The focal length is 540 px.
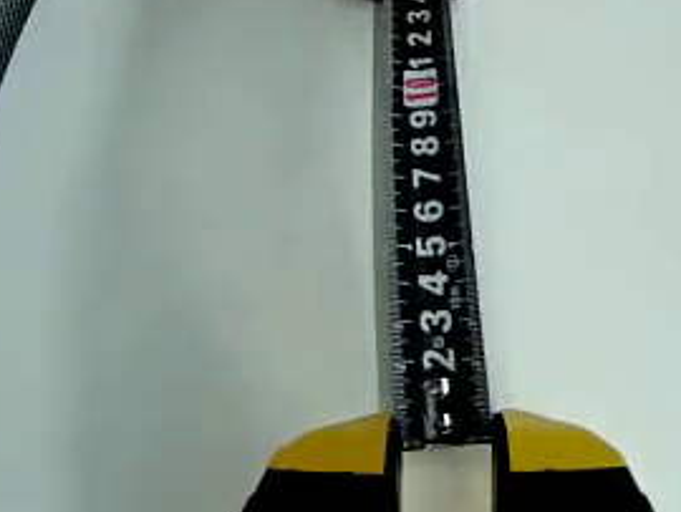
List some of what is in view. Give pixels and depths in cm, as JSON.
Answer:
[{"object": "extended blade", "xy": [419, 200], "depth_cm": 14.4}]

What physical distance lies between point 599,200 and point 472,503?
0.311 ft

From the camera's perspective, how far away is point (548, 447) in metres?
0.09

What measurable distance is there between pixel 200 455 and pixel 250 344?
0.120 ft

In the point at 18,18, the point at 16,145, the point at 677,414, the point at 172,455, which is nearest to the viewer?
the point at 677,414

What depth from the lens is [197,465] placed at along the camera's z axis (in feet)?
0.47

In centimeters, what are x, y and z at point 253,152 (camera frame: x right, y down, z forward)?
(-2.9, -3.2, 16.8)

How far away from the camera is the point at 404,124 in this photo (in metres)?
0.15

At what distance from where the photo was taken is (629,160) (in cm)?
14.6

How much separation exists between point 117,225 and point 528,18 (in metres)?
0.16

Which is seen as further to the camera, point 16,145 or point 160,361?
point 16,145

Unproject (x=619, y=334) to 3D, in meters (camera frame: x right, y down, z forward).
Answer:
(0.076, 0.024, 0.133)

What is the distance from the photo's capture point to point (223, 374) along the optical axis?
0.15 metres

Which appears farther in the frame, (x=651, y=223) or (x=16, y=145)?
(x=16, y=145)

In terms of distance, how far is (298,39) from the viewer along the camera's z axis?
7.06 inches

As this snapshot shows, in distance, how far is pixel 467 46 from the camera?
16.7 centimetres

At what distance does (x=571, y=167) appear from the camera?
0.15 meters

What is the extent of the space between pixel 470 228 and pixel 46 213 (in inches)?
5.84
